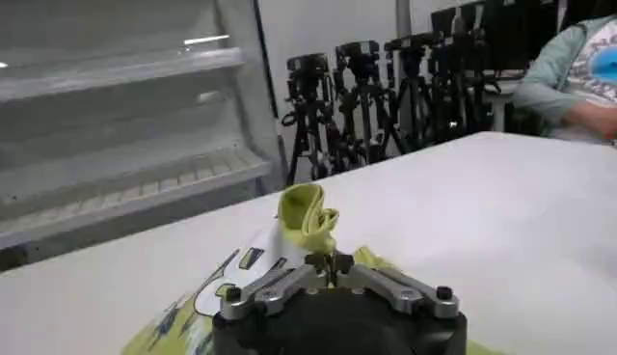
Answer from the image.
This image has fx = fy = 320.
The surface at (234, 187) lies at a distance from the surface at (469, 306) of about 120 centimeters.
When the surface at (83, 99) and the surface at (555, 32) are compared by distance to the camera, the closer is the surface at (83, 99).
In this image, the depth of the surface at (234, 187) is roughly 138 centimeters.
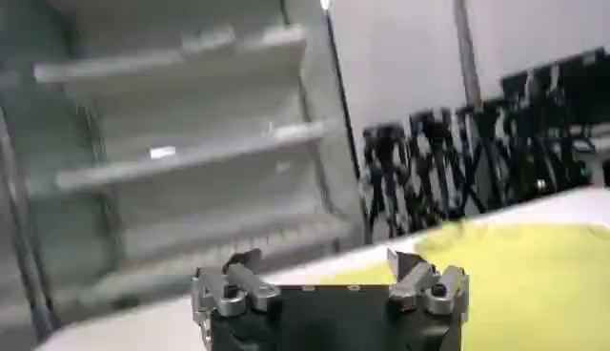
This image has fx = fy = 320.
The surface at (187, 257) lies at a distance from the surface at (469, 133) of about 143 centimeters.
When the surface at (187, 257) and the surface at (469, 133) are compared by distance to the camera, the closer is the surface at (187, 257).
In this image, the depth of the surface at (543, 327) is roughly 32 centimeters.
